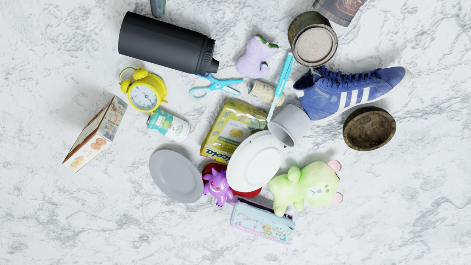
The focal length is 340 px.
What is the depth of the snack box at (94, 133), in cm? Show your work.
Edge pixels: (126, 103), (68, 167)
Actual size across the view ≈ 20.6 cm
Size in the image = sqrt((126 - 68)^2 + (167 - 103)^2) = 86 px
Distance from the camera = focal length * actual size / size in the image = 340 * 20.6 / 86 = 81.4 cm
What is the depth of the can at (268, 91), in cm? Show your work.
Edge pixels: (249, 85), (284, 100)
Actual size across the view ≈ 8.7 cm
Size in the image = sqrt((284 - 249)^2 + (100 - 85)^2) = 38 px
Distance from the camera = focal length * actual size / size in the image = 340 * 8.7 / 38 = 77.8 cm
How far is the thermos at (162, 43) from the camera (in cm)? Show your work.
Edge pixels: (119, 33), (219, 62)
Actual size across the view ≈ 21.2 cm
Size in the image = sqrt((219 - 119)^2 + (62 - 33)^2) = 104 px
Distance from the camera = focal length * actual size / size in the image = 340 * 21.2 / 104 = 69.3 cm
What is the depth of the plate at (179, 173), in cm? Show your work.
Edge pixels: (153, 153), (199, 199)
Actual size across the view ≈ 18.0 cm
Size in the image = sqrt((199 - 153)^2 + (199 - 153)^2) = 65 px
Distance from the camera = focal length * actual size / size in the image = 340 * 18.0 / 65 = 94.2 cm
